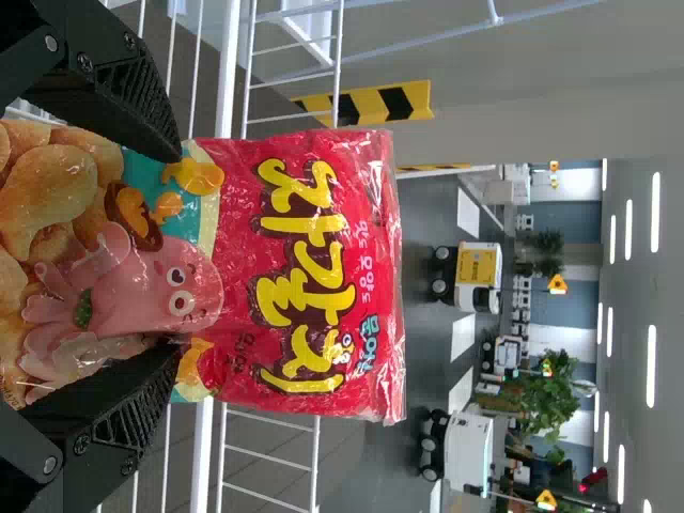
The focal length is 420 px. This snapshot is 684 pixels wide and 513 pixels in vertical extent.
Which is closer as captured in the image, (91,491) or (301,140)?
(91,491)

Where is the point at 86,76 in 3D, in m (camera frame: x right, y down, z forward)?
(-0.071, -0.049, 0.115)

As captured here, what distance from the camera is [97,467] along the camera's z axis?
4.71 inches

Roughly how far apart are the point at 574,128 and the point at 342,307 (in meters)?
1.544

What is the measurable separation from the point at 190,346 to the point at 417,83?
4.235ft

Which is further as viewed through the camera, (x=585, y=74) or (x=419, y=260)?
(x=419, y=260)

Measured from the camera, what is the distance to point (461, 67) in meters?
1.273

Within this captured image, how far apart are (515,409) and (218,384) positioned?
7804 mm

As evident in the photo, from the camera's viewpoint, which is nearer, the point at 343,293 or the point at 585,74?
the point at 343,293

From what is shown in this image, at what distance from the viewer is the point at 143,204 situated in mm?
175

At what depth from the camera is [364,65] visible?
4.665ft

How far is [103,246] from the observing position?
17.0cm

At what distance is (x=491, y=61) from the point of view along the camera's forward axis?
1.231 m

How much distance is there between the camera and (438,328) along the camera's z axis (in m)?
5.029

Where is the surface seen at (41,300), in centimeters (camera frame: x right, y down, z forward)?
(-12.0, 1.9, 16.7)

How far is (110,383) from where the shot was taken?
14.1cm

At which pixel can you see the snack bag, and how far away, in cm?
[304, 277], 18.3 cm

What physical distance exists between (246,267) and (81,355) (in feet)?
0.246
